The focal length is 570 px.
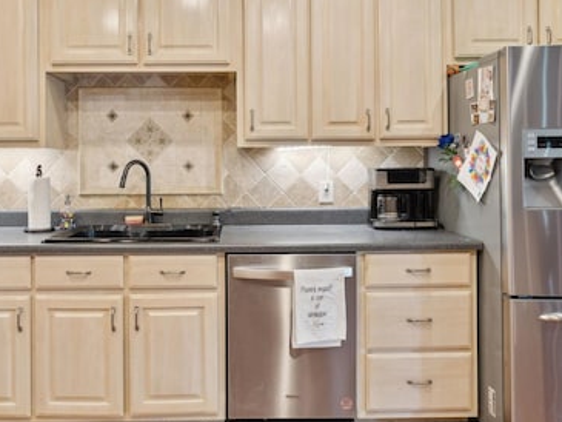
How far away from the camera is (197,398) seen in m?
2.64

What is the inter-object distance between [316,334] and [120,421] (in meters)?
0.98

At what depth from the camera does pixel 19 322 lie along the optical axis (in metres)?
2.53

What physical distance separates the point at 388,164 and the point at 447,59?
2.23 feet

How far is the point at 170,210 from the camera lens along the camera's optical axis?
319 cm

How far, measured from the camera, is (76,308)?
2.56 meters

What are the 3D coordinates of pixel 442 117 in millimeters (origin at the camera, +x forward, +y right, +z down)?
(2947, 823, -483)

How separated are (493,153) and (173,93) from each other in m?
1.71

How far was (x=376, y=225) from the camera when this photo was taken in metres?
3.14

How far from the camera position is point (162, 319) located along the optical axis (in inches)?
103

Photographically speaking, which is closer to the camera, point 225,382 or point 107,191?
point 225,382

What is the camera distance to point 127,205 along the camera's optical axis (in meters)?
3.19

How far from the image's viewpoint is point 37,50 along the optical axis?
273 centimetres

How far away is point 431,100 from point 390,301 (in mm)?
1039

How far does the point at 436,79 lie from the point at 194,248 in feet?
4.93

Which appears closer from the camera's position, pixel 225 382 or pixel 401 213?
pixel 225 382

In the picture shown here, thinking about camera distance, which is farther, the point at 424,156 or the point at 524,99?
the point at 424,156

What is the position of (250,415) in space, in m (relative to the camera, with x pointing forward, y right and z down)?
(2.67, -0.15, 0.93)

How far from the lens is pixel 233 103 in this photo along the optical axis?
3197 mm

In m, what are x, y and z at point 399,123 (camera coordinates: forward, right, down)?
(2.94, 0.61, -0.45)

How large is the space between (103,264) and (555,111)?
2052 millimetres
